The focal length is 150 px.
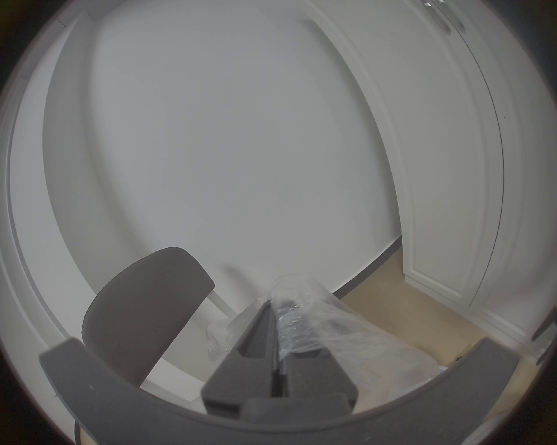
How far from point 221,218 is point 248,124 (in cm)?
38.3

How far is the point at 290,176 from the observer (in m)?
0.60

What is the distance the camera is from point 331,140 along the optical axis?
0.61m

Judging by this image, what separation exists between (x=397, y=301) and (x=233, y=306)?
84.9 centimetres

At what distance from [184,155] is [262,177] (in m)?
0.31

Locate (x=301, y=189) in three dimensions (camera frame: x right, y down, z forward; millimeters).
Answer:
(102, -144, 622)

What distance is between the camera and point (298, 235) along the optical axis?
658 mm

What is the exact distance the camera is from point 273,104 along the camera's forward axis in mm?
518

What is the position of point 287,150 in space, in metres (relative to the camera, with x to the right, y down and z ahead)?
(0.040, -0.295, 0.574)

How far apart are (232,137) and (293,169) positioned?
0.27 m

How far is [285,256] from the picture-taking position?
0.66 meters

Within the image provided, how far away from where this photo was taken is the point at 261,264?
2.095ft

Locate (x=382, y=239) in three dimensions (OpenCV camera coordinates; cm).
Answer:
(67.0, 10.3, 83.0)

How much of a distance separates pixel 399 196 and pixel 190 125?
2.791ft

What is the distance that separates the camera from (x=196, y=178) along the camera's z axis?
0.51 m

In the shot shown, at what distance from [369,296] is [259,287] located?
25.09 inches

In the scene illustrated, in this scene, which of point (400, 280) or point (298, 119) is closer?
point (298, 119)

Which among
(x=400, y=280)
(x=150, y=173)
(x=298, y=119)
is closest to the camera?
(x=150, y=173)

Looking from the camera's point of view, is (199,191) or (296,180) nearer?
(199,191)

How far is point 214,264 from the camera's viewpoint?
1.913ft

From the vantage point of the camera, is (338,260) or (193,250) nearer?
(193,250)

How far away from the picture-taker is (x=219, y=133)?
0.49 metres

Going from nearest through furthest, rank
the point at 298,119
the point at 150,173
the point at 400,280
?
the point at 150,173, the point at 298,119, the point at 400,280
